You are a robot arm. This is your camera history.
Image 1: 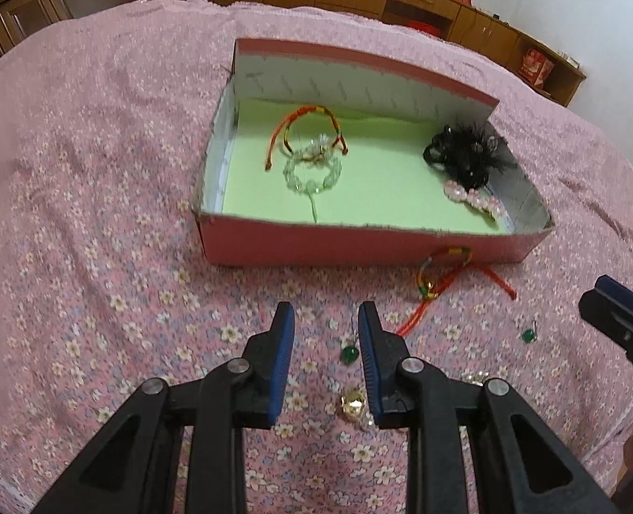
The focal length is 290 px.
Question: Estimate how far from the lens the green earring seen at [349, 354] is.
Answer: The depth is 15.4 cm.

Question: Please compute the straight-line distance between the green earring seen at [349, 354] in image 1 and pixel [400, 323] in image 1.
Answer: They're about 3.9 cm apart.

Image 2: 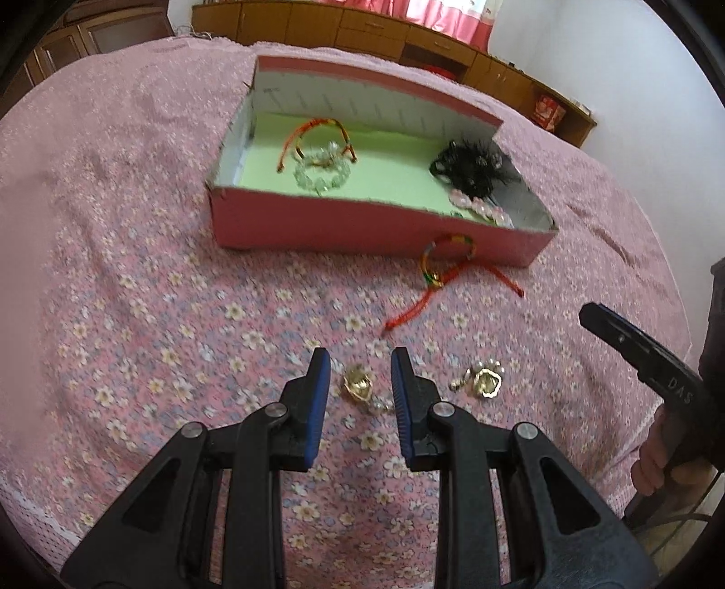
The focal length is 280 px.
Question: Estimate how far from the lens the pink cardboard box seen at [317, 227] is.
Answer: Close to 15.3 cm.

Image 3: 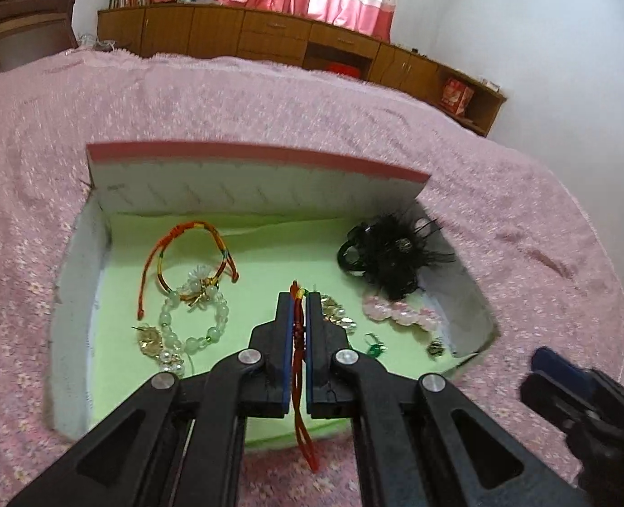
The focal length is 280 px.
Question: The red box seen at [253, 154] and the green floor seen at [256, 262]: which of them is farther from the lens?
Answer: The green floor is the more distant one.

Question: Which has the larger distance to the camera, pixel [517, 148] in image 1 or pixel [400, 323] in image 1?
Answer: That would be pixel [517, 148] in image 1.

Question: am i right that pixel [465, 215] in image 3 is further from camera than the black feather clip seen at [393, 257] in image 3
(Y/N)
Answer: Y.

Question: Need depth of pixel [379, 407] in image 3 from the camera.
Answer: Close to 6.2 cm.

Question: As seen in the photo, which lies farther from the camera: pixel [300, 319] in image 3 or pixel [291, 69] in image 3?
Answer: Pixel [291, 69] in image 3 is farther.

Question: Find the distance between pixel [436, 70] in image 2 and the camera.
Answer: 169.8 cm or so.

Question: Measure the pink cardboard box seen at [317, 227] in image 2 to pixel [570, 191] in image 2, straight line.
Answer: Close to 51.9 cm.

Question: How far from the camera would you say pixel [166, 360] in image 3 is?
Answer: Around 13.8 cm.

